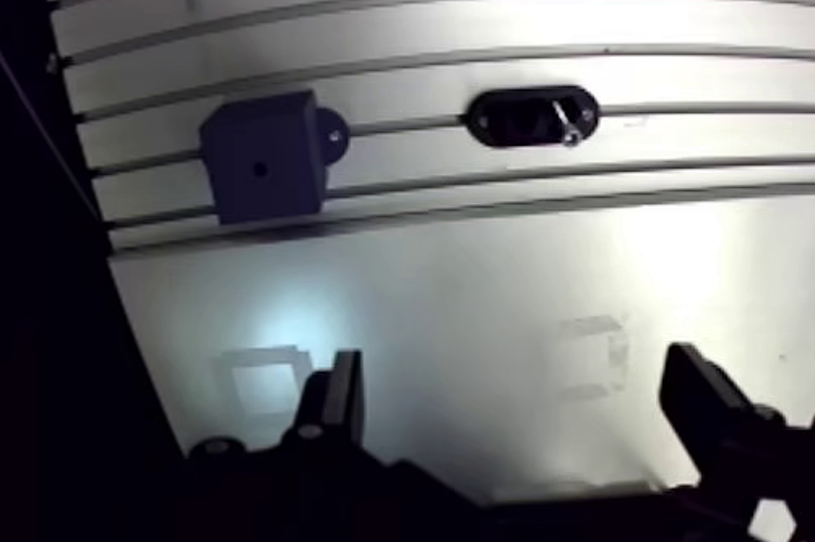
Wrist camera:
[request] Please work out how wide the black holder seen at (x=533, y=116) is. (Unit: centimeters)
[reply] 4.6 cm or so.
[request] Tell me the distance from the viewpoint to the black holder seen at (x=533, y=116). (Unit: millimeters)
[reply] The black holder seen at (x=533, y=116) sits about 455 mm away.
